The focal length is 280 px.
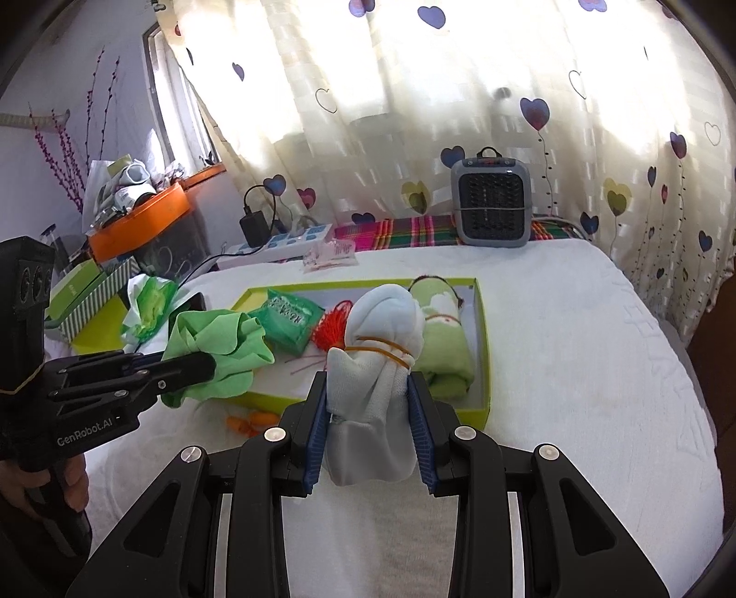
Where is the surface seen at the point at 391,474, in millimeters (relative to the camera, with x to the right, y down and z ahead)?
(10, 65, 97)

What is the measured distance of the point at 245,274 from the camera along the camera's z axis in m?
0.459

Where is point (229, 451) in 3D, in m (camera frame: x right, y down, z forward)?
(-0.043, 0.044, 0.073)

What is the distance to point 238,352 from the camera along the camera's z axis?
15.3 centimetres

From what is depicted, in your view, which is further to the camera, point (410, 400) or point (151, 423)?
point (151, 423)

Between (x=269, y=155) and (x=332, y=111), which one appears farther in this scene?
(x=269, y=155)

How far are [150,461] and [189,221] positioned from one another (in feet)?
1.957

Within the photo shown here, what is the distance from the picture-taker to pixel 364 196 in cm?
51.5

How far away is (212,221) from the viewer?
62.4 cm

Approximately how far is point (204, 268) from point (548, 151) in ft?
2.560

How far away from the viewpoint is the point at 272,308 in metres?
0.280

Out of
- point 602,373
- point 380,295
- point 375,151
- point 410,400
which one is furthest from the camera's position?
point 375,151

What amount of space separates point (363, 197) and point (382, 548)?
0.532 metres

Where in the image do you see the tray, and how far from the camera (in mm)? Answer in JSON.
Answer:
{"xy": [485, 368], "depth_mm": 190}

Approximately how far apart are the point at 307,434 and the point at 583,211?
56.3 cm

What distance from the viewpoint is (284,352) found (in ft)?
0.919

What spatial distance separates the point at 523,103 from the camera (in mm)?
338

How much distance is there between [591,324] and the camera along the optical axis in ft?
0.730
